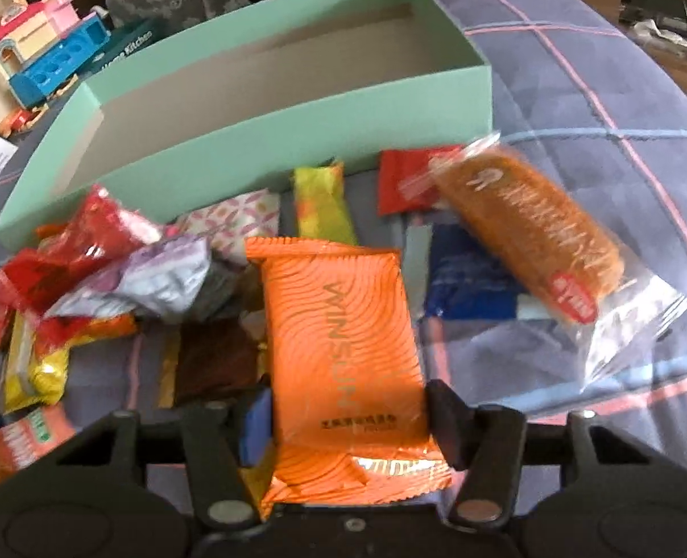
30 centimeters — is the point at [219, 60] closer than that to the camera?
nope

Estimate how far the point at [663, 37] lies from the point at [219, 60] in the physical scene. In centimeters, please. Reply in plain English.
Straight line: 82.8 centimeters.

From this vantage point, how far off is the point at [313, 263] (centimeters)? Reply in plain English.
Looks like 15.0 centimeters.

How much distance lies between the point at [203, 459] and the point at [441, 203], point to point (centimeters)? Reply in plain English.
About 18.2 centimeters, straight-line.

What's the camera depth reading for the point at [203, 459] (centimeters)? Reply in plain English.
That's 6.8 centimeters.

